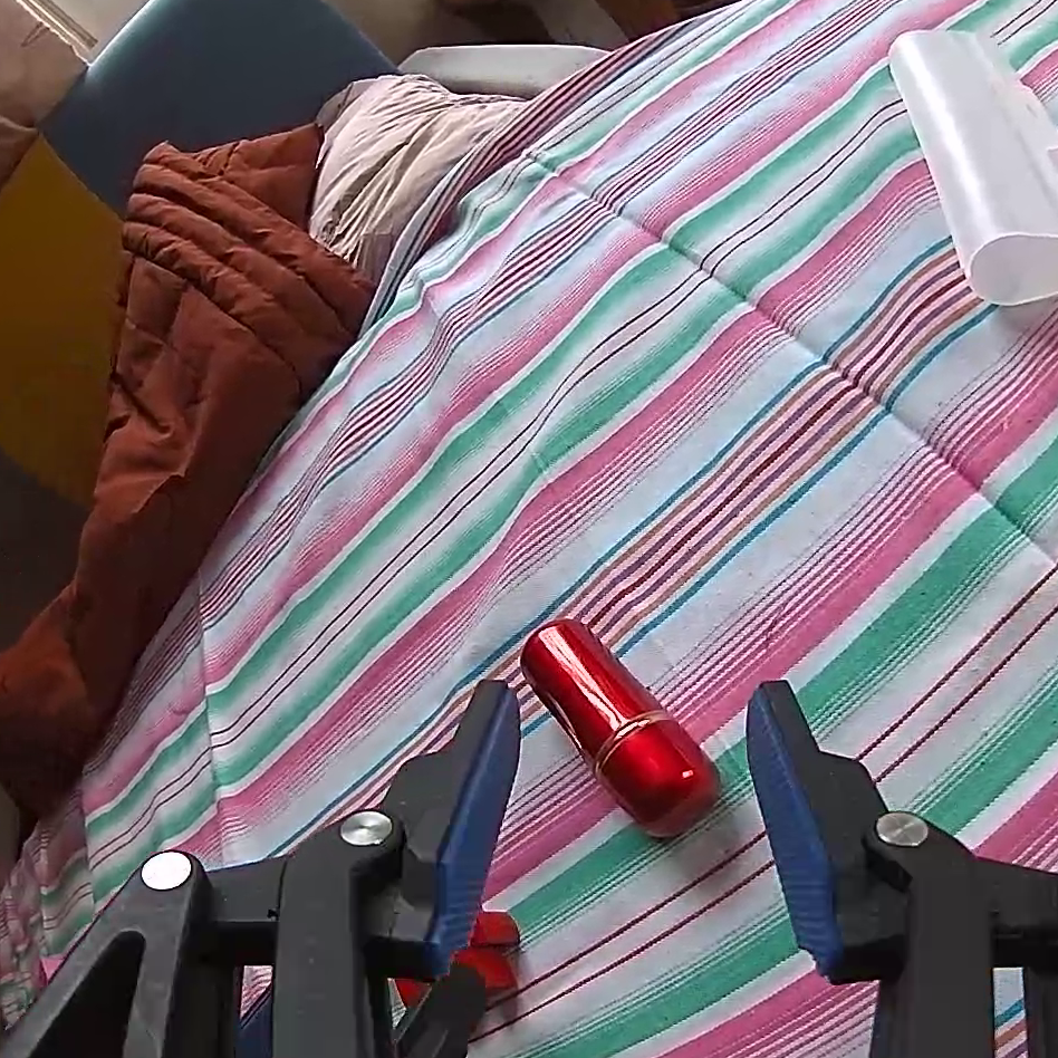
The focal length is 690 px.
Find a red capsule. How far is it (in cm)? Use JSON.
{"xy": [619, 724], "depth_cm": 17.1}
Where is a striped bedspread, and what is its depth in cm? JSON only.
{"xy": [871, 462], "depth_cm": 19.4}
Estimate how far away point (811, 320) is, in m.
0.227
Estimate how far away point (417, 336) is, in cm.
34.8
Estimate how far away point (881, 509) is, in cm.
18.6
